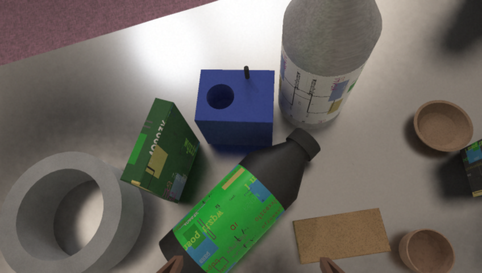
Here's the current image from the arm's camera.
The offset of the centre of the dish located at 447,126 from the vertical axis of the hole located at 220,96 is 21 cm.
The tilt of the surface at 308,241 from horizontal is 0°.
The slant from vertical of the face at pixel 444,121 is 90°.
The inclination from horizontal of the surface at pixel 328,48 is 59°.
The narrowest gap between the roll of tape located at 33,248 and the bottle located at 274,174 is 3 cm.
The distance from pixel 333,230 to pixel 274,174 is 8 cm.
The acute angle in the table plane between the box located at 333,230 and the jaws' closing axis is 9°.
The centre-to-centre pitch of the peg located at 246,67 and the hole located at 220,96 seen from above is 3 cm.
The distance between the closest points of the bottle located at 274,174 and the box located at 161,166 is 2 cm.
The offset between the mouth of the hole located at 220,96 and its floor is 3 cm.
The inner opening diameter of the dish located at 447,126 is 5 cm.
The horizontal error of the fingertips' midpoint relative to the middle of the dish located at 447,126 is 21 cm.
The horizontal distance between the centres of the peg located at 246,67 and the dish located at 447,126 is 19 cm.
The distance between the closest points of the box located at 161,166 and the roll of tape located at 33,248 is 2 cm.
